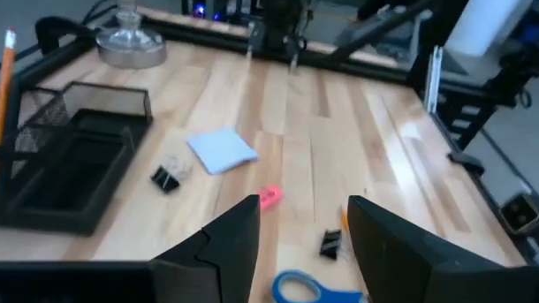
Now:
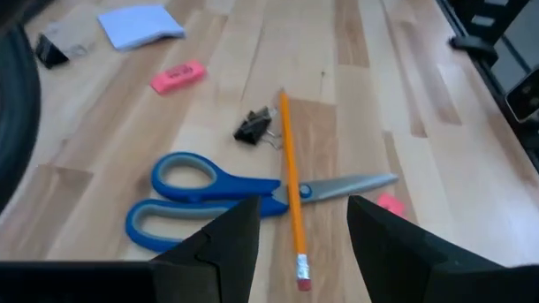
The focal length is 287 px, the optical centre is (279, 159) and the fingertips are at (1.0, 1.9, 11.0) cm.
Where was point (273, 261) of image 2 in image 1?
out of view
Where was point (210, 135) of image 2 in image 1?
[301, 252]
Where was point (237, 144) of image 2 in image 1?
[321, 259]
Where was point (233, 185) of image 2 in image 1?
[333, 299]
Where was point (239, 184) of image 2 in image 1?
[336, 297]
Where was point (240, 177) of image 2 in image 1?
[336, 291]
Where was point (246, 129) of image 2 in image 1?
[329, 248]
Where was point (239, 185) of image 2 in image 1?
[336, 298]
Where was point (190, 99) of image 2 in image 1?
[277, 221]
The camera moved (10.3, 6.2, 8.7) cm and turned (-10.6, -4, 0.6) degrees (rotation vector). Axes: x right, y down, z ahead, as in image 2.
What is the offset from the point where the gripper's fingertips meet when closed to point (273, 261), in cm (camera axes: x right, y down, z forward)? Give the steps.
Match in image 1: out of view, so can't triangulate
Estimated depth: about 17.8 cm
Right of the camera = (x - centre x) * depth / focal length = (273 - 279) * 17.8 / 287 = -0.4 cm
Down from the camera = (y - centre y) * depth / focal length = (261 - 159) * 17.8 / 287 = 6.3 cm
Offset = (right, down, depth) - fingertips = (-0.4, 6.3, 17.8) - (1.0, 1.9, 11.0) = (-1.4, 4.4, 6.8) cm
Would closing now pinch that exact spot? no
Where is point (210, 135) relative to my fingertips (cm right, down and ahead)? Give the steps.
Match in image 1: (301, 252)
Lens distortion: small
With the camera's turn undone = (301, 252) rotated by (10.6, 4, -0.6) degrees = (321, 196)
Parallax in x = 321 - 210 = 111 px
Pixels from centre = 321 - 279 = 42 px
Depth = (focal length * move right - pixels from centre * move ahead) / parallax = (287 * 10.3 - 42 * 8.7) / 111 = (2956.1 - 365.4) / 111 = 2590.7 / 111 = 23.3 cm
Right of the camera = (x - centre x) * depth / focal length = (210 - 279) * 23.3 / 287 = -5.6 cm
Down from the camera = (y - centre y) * depth / focal length = (135 - 159) * 23.3 / 287 = -1.9 cm
Offset = (right, down, depth) - fingertips = (-5.6, -1.9, 23.3) - (1.0, 1.9, 11.0) = (-6.6, -3.8, 12.3) cm
Would closing now pinch that exact spot? no
